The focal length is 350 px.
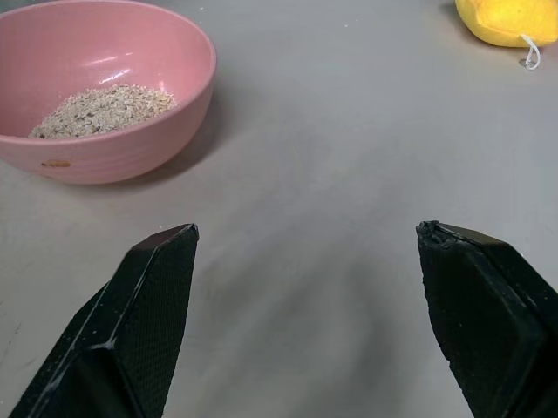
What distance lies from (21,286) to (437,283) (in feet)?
0.561

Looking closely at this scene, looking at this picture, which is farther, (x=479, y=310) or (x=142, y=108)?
(x=142, y=108)

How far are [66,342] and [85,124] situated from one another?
0.644ft

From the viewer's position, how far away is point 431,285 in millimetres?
91

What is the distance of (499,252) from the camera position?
71mm

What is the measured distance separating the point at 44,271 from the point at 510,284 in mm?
181

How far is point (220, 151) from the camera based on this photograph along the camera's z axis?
0.712ft

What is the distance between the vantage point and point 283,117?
243 mm

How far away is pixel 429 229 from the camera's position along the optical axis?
9.6cm

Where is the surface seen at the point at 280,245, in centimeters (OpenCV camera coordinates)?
(0.2, 1.9, 17.7)

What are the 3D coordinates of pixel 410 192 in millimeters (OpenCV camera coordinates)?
(82, -9, 208)

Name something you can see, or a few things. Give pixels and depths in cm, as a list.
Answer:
- bowl (105, 97): 23.0 cm

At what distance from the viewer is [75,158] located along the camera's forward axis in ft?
0.489

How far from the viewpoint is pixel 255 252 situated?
0.172 m

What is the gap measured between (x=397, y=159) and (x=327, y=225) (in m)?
0.077

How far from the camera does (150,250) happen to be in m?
0.075

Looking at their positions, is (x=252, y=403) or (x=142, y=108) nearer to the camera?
(x=252, y=403)
